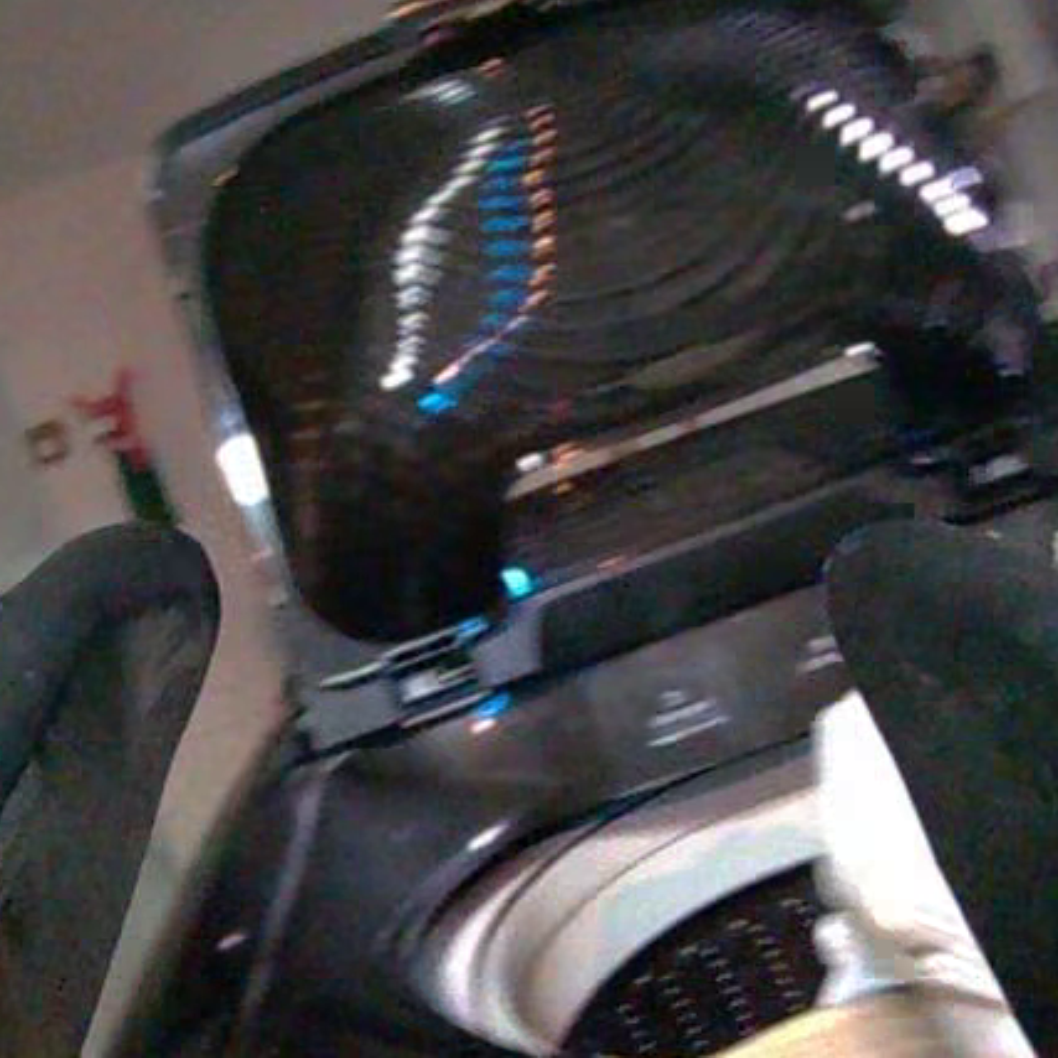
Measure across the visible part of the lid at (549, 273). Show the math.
True size ≈ 43.2 cm
Endpoints: (235, 379), (949, 140)
Size in the image = √((949 - 235)² + (379 - 140)²) = 753 px
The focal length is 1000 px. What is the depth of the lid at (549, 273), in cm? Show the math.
Distance from the camera = focal length × true size / size in the image = 1000 × 43.2 / 753 = 57.4 cm
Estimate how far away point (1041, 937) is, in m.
0.073
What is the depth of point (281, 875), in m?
0.404
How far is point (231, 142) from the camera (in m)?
0.627
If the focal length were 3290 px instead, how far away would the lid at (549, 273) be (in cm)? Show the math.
Distance from the camera = focal length × true size / size in the image = 3290 × 43.2 / 753 = 188.7 cm
